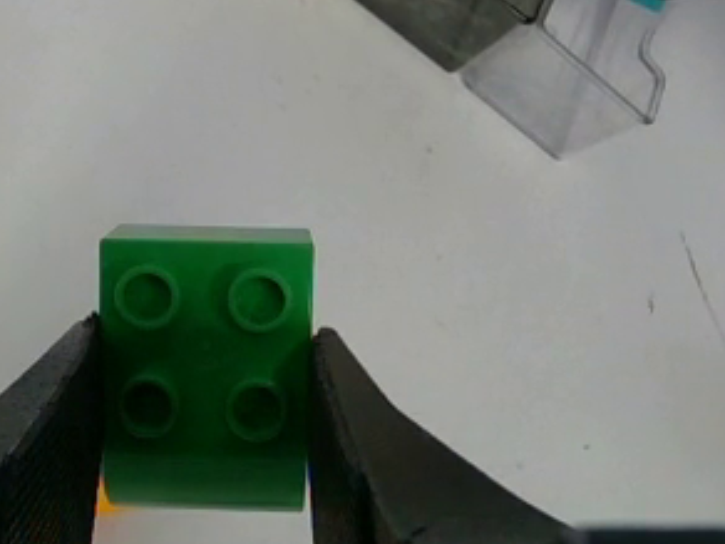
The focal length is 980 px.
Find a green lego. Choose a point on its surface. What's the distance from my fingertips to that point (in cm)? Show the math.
Where the fingertips would meet: pixel (206, 345), depth ≈ 14.9 cm
Green lego: pixel (207, 309), depth ≈ 14.4 cm
Ahead = object depth - fingertip depth = 14.4 - 14.9 = -0.5 cm
Right of the fingertips ≈ 0.0 cm
Down from the fingertips ≈ -0.6 cm
Distance = √(ahead² + right² + down²) = √((-0.5)² + 0.0² + (-0.6)²) = 0.8 cm
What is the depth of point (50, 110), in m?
0.416
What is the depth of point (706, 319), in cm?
55.1
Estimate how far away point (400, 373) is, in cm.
45.1
